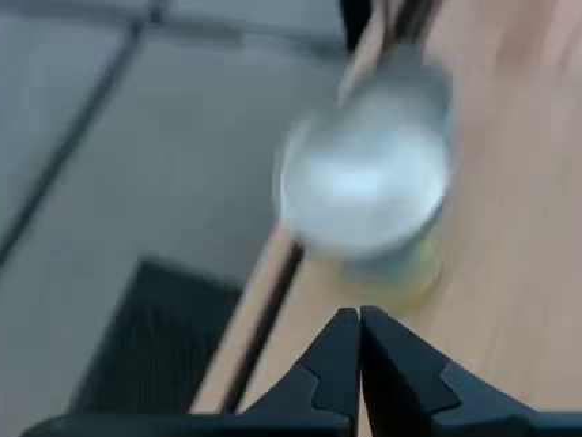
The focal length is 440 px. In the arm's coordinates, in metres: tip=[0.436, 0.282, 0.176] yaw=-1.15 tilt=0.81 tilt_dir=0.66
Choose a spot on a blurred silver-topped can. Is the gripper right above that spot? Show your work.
Blurred silver-topped can: at (362, 184)
Spot straight below the gripper: (398, 390)
Gap right in the image ≈ 0.001 m
Gap up in the image ≈ 0.056 m
Image right, in the arm's axes = (cos(yaw), sin(yaw)) = (cos(-1.15), sin(-1.15)) = (0.408, -0.913)
Image up, in the arm's axes = (-sin(yaw), cos(yaw)) = (0.913, 0.408)
Move = gap right * image right + gap up * image up = 0.001 * (0.408, -0.913) + 0.056 * (0.913, 0.408) = (0.052, 0.022) m
Goal = tip + move = (0.436, 0.282) + (0.052, 0.022) = (0.488, 0.304) m
Length of the move = sqrt(0.052^2 + 0.022^2) = 0.056 m
Lined up (within 0.02 m)? 0.056 >= 0.02, so no
